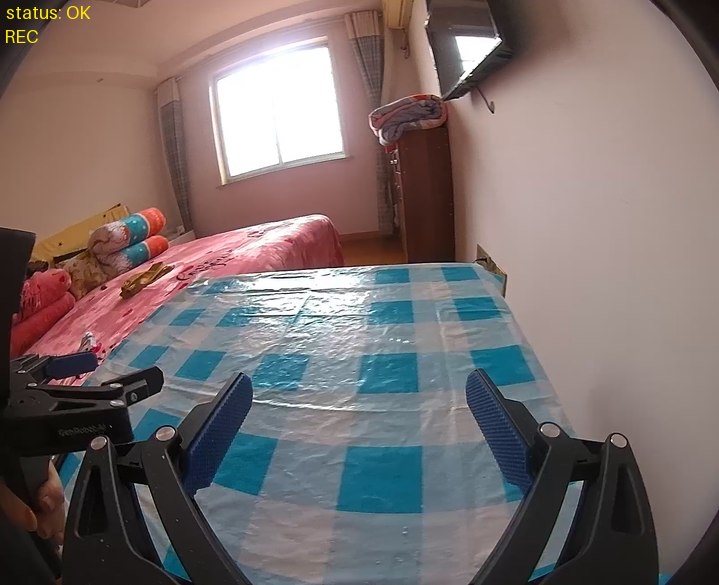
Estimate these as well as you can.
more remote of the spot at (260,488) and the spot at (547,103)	The spot at (547,103).
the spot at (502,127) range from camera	66.6 centimeters.
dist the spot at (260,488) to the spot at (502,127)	98.9 centimeters.
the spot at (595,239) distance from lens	37.1 centimeters.
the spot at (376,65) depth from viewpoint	187.2 centimeters.
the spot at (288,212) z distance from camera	271.1 centimeters.
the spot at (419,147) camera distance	138.4 centimeters.
